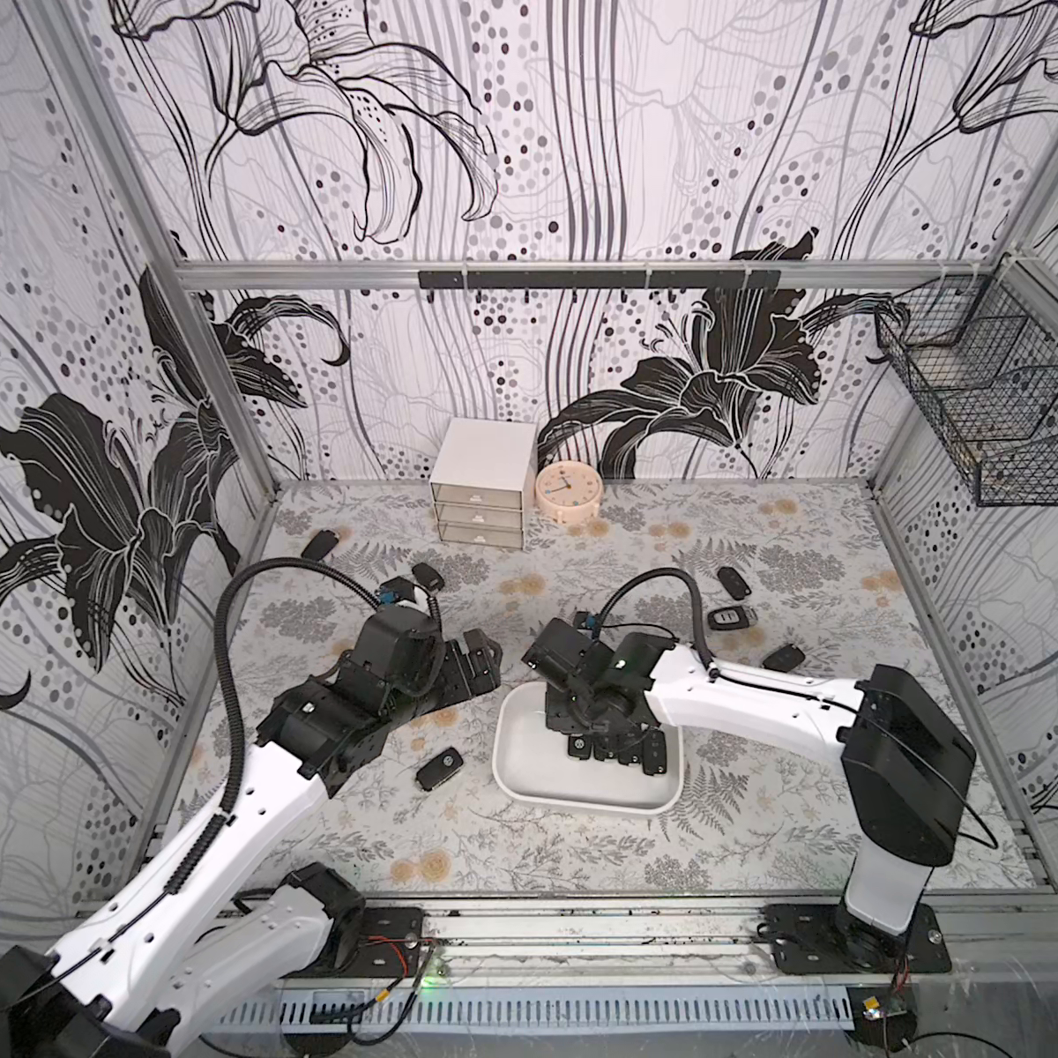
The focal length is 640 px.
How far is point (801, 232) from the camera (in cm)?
91.6
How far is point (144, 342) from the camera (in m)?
0.892
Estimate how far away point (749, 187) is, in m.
0.869
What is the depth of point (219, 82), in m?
0.763
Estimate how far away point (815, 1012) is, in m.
0.710
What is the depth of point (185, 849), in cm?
44.1
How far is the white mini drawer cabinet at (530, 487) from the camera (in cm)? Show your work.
Actual size ≈ 22.1 cm
Edges: (525, 550), (535, 424)
Size in the image = √((535 - 525)² + (550 - 424)²) = 126 px
Distance = focal length · actual size / size in the image = 640 · 22.1 / 126 = 112.3 cm
